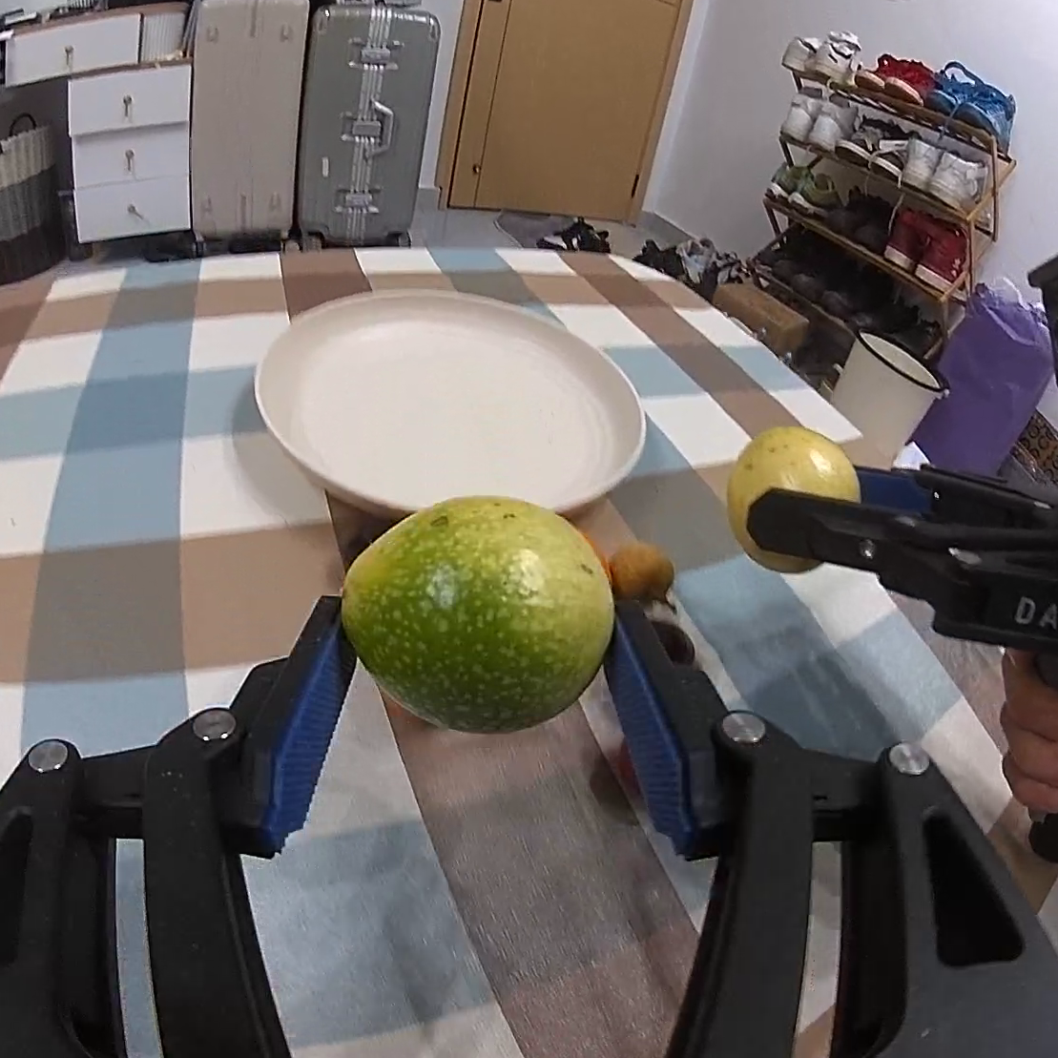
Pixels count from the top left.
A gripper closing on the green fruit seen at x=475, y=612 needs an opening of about 5.2 cm.
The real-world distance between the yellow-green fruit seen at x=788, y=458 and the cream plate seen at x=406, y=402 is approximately 22.9 cm.
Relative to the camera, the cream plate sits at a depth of 35.8 cm.
